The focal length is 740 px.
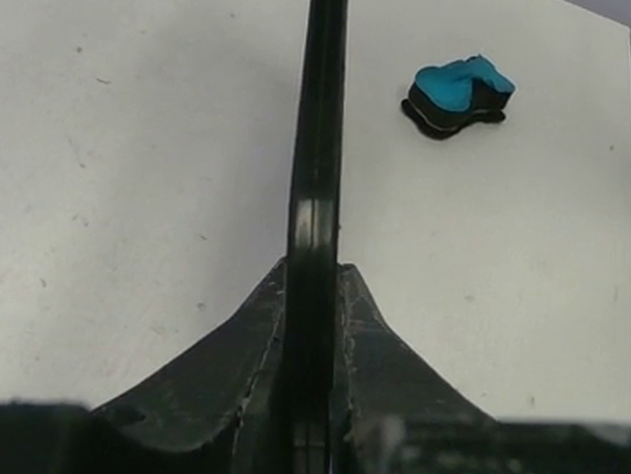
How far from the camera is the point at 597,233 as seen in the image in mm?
420

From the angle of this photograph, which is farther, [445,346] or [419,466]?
[445,346]

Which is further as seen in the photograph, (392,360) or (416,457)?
(392,360)

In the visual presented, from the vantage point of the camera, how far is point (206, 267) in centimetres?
33.3

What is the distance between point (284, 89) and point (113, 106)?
0.10 meters

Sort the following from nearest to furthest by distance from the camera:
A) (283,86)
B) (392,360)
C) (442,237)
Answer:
(392,360), (442,237), (283,86)

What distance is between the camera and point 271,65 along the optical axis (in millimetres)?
444

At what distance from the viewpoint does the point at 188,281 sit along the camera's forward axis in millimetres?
326

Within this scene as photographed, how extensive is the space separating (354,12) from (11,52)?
23.2cm

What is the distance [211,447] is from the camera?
61 millimetres

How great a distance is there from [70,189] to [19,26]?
12.7 centimetres

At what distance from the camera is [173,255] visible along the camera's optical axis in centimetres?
33.2

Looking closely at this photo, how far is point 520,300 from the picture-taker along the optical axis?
0.37m

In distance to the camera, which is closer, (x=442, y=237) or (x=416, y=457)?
(x=416, y=457)

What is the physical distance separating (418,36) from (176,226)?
0.26 meters

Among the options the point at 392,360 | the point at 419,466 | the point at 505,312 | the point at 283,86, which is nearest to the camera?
the point at 419,466

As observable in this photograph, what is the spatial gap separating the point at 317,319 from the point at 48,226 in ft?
0.83

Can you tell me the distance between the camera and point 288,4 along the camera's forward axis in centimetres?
49.8

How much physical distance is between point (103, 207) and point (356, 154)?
0.14 m

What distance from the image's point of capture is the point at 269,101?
16.65 inches

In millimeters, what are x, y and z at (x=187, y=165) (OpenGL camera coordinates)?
(-64, 36, -372)

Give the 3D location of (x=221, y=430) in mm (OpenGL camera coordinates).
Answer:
(-9, -18, -69)

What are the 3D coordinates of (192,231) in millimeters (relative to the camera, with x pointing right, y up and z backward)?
(-56, 3, -345)
